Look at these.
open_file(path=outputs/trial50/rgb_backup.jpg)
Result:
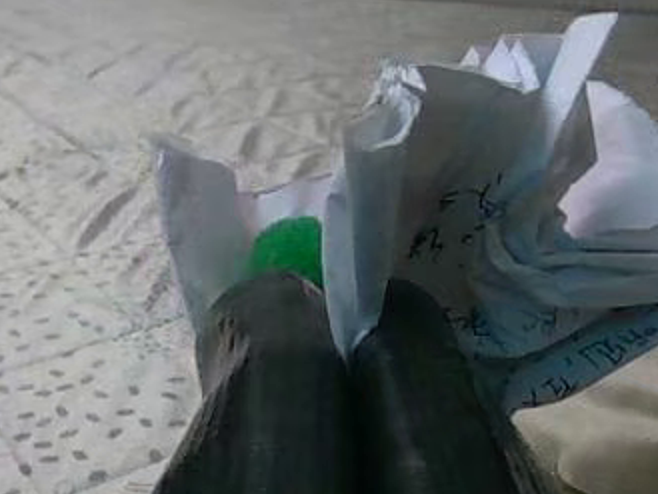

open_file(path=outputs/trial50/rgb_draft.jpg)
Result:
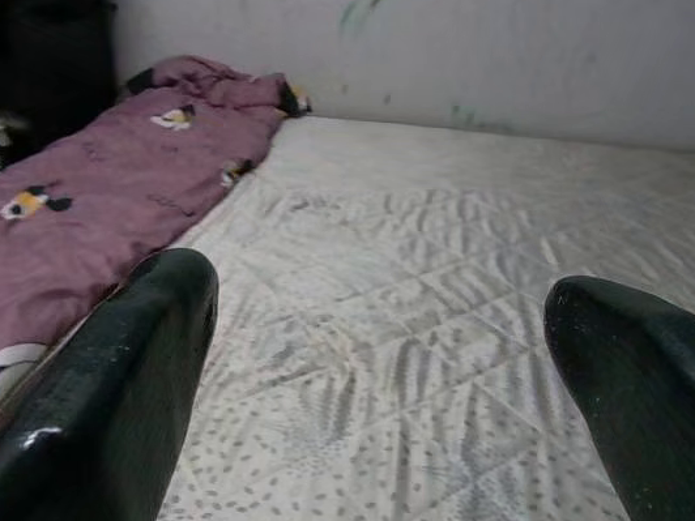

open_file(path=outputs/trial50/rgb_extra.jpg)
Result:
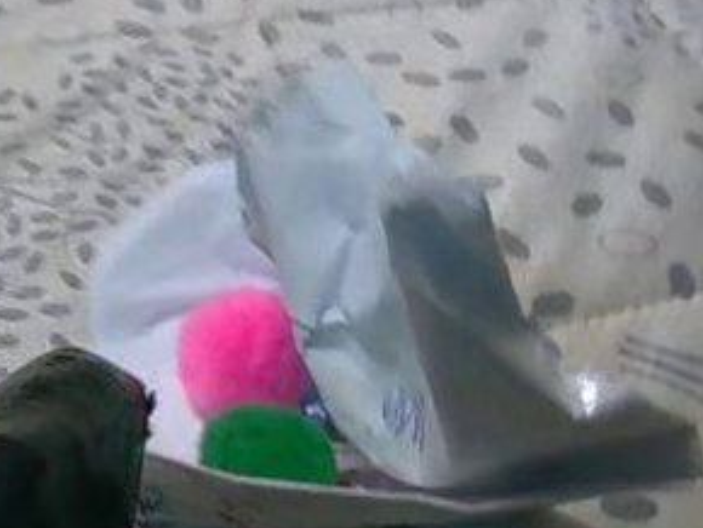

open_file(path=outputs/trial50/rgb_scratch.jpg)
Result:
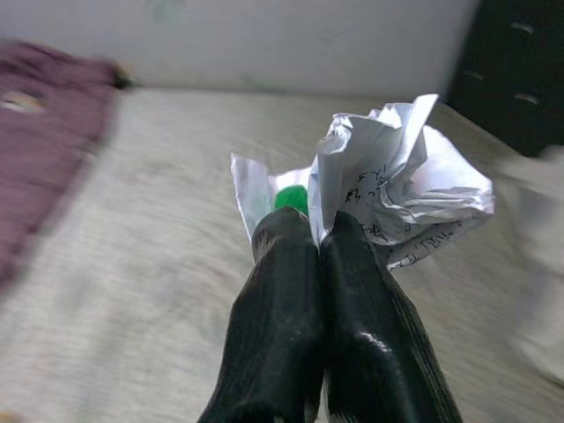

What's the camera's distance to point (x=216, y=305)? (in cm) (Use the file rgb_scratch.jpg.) 55.2
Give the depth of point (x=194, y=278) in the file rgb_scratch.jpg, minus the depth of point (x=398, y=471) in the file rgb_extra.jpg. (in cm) 46.7
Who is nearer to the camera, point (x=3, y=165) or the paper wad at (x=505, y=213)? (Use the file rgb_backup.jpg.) paper wad at (x=505, y=213)
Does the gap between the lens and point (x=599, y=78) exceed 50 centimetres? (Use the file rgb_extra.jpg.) Nope
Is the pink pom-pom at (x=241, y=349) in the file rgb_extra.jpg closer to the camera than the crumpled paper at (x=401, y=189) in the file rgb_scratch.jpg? Nope
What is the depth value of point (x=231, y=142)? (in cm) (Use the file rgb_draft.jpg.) 110.1
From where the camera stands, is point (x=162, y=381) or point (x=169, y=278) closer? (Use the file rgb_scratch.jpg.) point (x=162, y=381)
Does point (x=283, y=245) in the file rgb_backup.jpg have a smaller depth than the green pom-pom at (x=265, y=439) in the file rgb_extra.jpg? Yep
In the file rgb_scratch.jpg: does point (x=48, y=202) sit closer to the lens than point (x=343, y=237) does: Nope
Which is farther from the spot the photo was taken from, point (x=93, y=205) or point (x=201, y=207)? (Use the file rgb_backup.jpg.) point (x=93, y=205)
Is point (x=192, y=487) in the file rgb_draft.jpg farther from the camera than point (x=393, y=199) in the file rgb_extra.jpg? Yep
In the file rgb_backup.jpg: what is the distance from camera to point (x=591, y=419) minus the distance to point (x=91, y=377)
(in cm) -6.9
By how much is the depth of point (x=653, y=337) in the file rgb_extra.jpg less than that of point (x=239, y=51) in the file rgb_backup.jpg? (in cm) 84.8
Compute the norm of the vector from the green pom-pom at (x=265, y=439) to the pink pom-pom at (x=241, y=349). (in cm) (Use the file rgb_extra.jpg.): 1.8
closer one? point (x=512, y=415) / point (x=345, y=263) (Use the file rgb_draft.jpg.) point (x=512, y=415)
